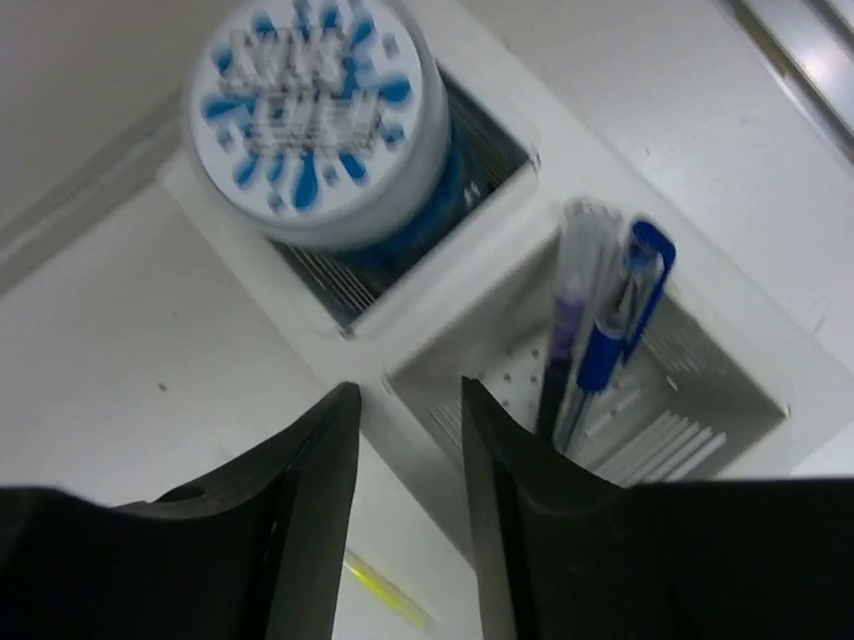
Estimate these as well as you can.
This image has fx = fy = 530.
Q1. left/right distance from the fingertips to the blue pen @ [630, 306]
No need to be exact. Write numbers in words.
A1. right: fifty-eight millimetres

